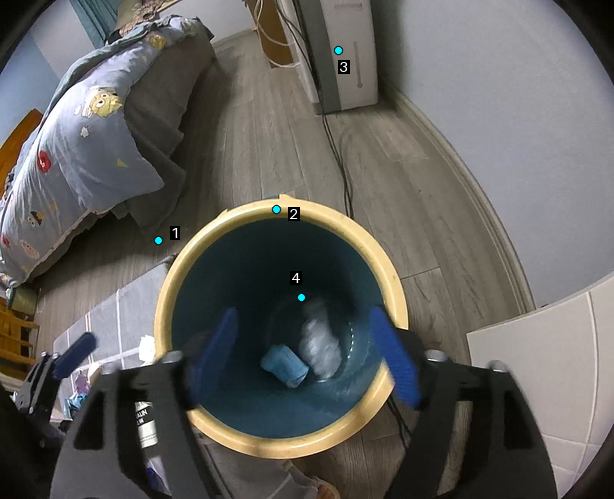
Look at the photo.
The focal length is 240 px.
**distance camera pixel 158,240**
The depth is 64.3 cm.

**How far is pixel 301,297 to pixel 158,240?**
They're about 50.7 cm apart.

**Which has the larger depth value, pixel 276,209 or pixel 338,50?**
My answer is pixel 338,50.

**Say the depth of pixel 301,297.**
Somewhere near 45.0 cm.

